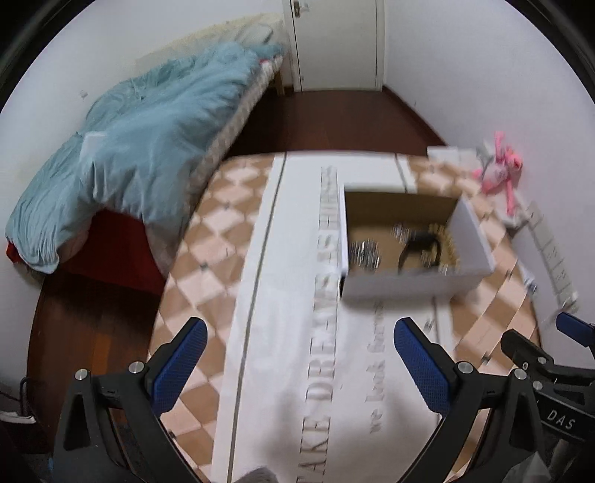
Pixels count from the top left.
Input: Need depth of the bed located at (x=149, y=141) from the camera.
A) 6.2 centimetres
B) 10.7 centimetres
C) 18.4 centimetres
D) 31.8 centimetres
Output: D)
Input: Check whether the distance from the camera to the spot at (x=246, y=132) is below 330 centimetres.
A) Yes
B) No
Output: A)
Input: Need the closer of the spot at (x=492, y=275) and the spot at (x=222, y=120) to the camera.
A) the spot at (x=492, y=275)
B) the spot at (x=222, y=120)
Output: A)
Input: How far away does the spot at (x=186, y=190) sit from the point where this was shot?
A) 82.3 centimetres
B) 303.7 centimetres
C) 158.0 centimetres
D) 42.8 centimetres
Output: D)
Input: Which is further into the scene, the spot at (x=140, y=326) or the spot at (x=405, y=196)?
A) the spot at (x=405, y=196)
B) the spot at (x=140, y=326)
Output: B)
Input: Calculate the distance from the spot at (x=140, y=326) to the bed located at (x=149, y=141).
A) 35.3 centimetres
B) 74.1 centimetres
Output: B)
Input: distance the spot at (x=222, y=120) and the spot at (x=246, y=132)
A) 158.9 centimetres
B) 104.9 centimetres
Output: B)
